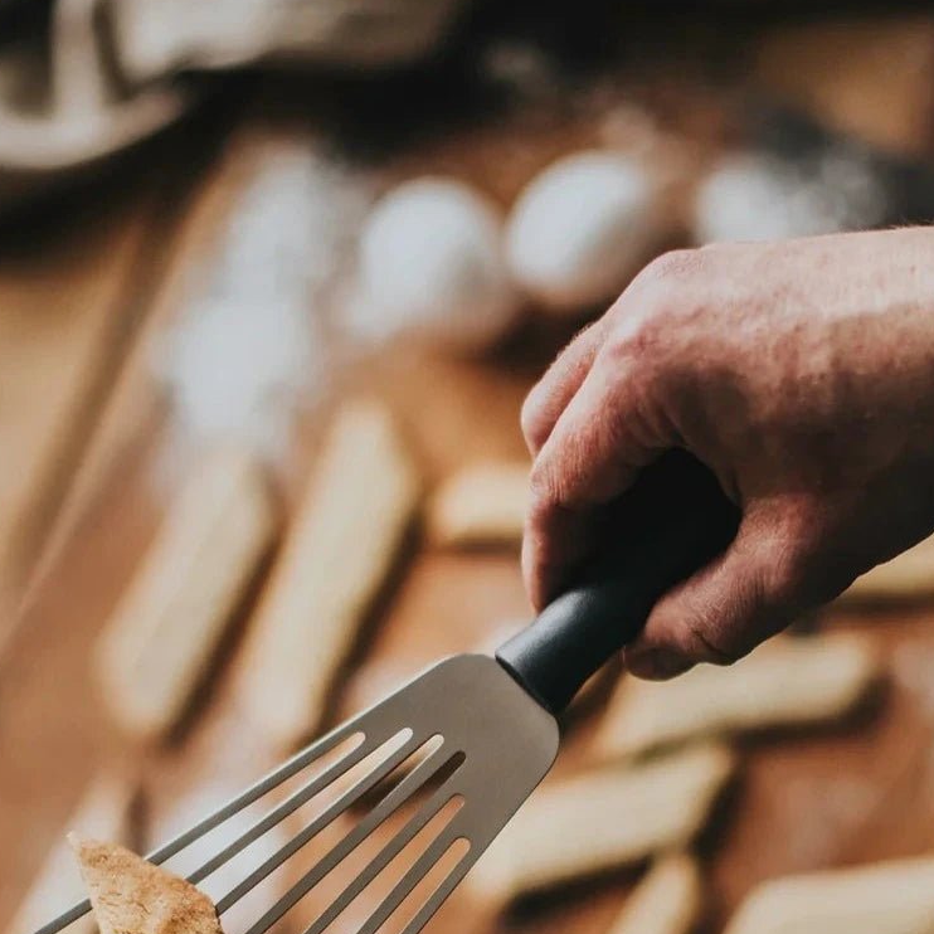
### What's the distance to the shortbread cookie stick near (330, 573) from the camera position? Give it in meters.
0.717 m.

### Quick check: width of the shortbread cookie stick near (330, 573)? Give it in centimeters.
It measures about 3.5 cm.

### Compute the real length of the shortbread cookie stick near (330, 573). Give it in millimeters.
Roughly 112 mm at its longest.

